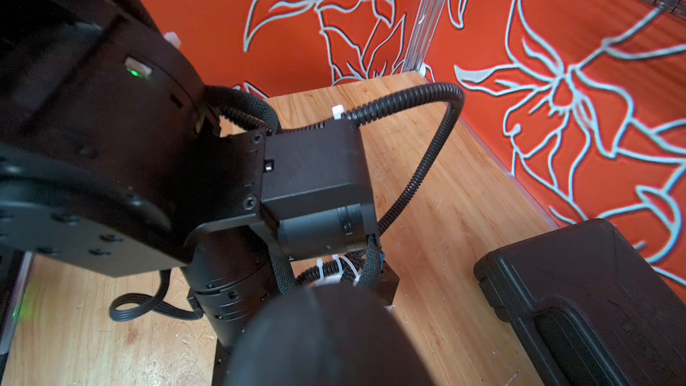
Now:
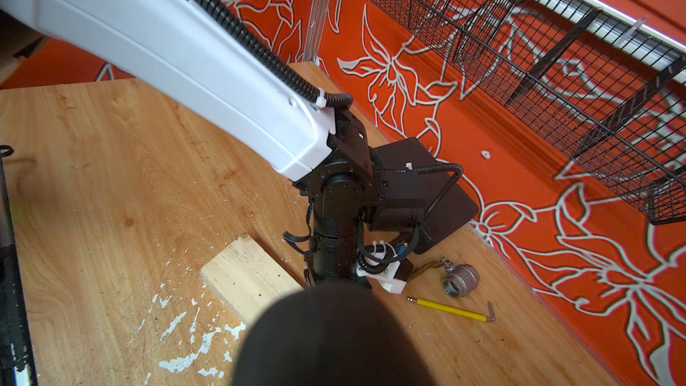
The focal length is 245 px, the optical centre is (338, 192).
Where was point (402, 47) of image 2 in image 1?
[600, 47]
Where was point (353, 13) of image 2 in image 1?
out of view
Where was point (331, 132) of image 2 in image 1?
moved
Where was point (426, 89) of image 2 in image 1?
[657, 132]
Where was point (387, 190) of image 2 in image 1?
moved
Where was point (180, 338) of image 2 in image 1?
out of view
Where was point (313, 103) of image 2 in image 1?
moved
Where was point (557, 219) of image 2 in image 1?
out of view
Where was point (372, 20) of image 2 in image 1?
[535, 3]
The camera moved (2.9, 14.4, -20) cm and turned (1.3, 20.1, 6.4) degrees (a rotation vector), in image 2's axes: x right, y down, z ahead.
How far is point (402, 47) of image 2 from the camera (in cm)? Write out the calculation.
Match in image 1: (600, 47)
Lens distortion: small, but non-square pixels can throw off triangulation
Depth by eye ≈ 61.6 cm
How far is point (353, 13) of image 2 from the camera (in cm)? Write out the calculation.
Match in image 1: out of view, so can't triangulate
Depth by eye ≈ 69.2 cm
